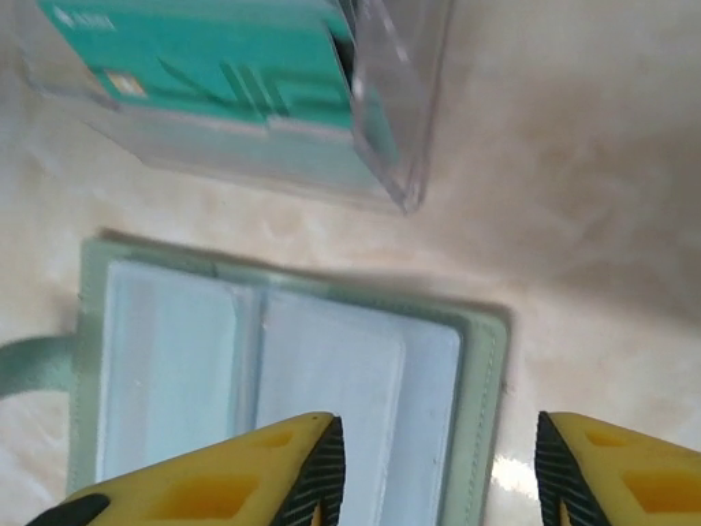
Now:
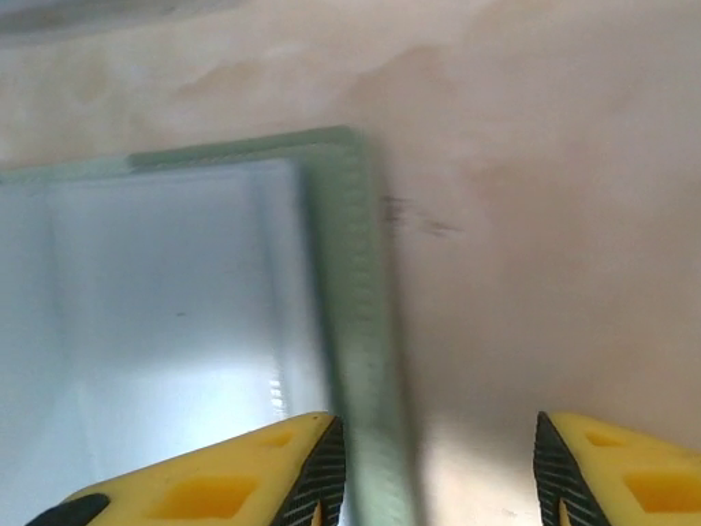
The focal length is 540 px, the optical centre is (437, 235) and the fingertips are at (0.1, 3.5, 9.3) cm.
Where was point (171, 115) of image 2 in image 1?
[341, 265]
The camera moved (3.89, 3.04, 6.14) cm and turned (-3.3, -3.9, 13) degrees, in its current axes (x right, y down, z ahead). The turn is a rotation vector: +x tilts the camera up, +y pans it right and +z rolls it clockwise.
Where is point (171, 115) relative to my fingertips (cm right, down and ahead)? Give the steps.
Match in image 1: (341, 265)
Lens distortion: small
Corrected for the turn = (341, 265) rotated by (3.3, 3.9, -13) degrees = (384, 250)
Shift in x = 384 - 171 = 213 px
Pixels from centre = 384 - 437 = -53 px
Depth = (focal length * move right - pixels from centre * move ahead) / shift = (540 * 3.89 - (-53) * 6.14) / 213 = (2100.6 - (-325.42)) / 213 = 2426.02 / 213 = 11.4 cm
Right of the camera = (x - centre x) * depth / focal length = (171 - 437) * 11.4 / 540 = -5.6 cm
Down from the camera = (y - centre y) * depth / focal length = (115 - 235) * 11.4 / 540 = -2.5 cm
Offset = (right, down, depth) - fingertips = (-5.6, -2.5, 11.4) - (0.1, 3.5, 9.3) = (-5.7, -6.0, 2.1) cm
Would the fingertips close on that exact spot? no
